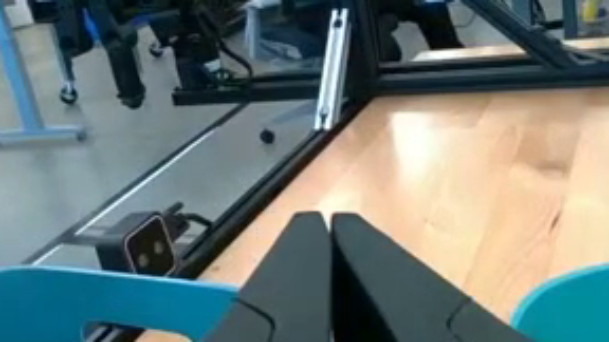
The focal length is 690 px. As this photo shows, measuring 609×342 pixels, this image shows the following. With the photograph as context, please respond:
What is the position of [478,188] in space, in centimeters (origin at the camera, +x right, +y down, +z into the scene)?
(13.3, 1.3, 54.5)

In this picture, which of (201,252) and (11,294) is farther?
(201,252)

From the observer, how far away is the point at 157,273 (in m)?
0.47

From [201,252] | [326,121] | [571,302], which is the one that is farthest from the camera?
[326,121]

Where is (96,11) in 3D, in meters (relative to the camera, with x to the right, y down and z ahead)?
(-0.237, -0.181, 0.757)

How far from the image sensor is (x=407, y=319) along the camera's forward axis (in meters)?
0.07

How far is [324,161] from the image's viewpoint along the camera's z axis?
0.66 metres

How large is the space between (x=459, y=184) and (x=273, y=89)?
1.222 feet

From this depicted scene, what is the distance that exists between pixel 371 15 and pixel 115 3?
0.973 feet

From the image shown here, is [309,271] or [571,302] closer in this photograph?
[309,271]

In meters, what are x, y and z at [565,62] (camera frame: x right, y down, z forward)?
(0.265, -0.112, 0.716)

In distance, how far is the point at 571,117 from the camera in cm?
64.7

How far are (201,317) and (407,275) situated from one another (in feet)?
0.58

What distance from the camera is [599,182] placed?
52.0 centimetres

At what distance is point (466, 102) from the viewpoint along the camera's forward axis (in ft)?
2.42

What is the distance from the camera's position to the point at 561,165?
558mm

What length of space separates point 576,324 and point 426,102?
1.869 feet

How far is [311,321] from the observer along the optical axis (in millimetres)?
71

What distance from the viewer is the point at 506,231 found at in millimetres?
480

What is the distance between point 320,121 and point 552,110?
0.757ft

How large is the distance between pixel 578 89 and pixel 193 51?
478 mm

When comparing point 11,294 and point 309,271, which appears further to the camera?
point 11,294

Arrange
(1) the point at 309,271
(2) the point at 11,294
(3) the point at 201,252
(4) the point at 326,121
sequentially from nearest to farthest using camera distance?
(1) the point at 309,271 < (2) the point at 11,294 < (3) the point at 201,252 < (4) the point at 326,121
